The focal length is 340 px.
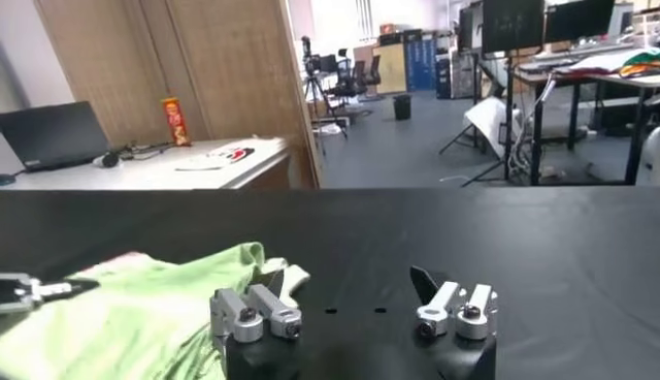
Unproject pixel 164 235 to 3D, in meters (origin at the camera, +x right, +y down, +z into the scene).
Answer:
(-0.317, 0.076, 0.640)

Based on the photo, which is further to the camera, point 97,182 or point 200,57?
point 200,57

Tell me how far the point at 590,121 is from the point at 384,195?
360.6cm

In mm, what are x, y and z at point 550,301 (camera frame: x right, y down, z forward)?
(221, 107, 340)

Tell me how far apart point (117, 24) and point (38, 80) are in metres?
2.007

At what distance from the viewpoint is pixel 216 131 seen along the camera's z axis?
5.495 ft

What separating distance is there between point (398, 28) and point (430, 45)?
29.36 inches

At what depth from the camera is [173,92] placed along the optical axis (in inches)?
64.75

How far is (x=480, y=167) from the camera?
2.845 metres

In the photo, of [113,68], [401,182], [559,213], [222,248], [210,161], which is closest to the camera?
[559,213]

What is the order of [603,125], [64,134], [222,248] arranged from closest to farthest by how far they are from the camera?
[222,248] → [64,134] → [603,125]

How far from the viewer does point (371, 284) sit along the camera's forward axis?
411 millimetres

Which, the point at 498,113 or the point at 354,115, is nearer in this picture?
the point at 498,113

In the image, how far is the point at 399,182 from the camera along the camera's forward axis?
286.1cm

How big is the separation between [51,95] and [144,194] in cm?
301.4

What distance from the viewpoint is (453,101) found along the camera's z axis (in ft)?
18.793

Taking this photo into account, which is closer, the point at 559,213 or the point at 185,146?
the point at 559,213

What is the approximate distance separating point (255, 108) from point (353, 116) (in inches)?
170.71

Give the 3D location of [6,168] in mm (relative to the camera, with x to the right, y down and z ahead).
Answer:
(-2534, -208, 2619)

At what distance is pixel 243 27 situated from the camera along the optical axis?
1.446 metres

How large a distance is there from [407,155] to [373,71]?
12.952 ft

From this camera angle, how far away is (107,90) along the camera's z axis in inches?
69.90

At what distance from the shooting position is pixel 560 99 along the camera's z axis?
11.255ft
